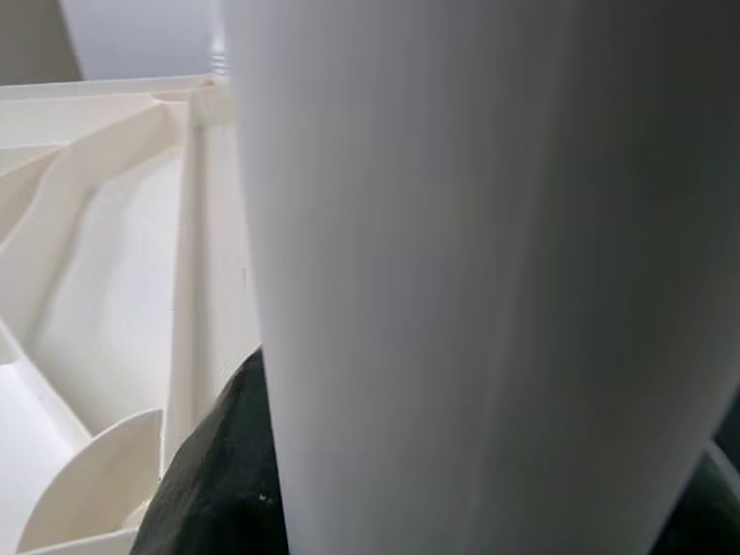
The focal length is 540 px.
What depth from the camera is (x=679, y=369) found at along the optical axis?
5.3 centimetres

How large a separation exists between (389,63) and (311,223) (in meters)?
0.017

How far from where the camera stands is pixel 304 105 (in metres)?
0.051

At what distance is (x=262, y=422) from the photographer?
6.4 cm

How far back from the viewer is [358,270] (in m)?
0.054

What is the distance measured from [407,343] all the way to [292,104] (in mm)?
26

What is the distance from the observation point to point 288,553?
0.200 ft

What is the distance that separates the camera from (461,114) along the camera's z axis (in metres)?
0.045

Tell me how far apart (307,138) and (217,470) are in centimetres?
3.8

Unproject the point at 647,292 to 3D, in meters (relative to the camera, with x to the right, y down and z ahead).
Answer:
(0.025, 0.001, 0.048)

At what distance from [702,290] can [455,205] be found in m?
0.024

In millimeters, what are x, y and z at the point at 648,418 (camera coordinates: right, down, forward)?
(29, 15, 56)

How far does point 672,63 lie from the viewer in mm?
41

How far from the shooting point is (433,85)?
4.5 cm

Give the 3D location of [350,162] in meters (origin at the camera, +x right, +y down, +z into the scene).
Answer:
(-0.002, -0.011, 0.051)

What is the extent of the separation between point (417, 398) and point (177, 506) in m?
0.028

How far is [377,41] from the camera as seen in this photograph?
46 mm
